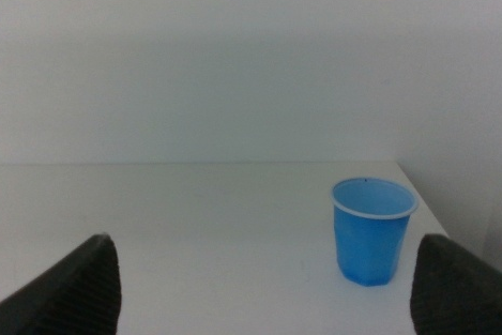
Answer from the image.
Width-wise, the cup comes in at 2.2 in.
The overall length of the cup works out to 3.6 in.
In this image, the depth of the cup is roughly 16.7 in.
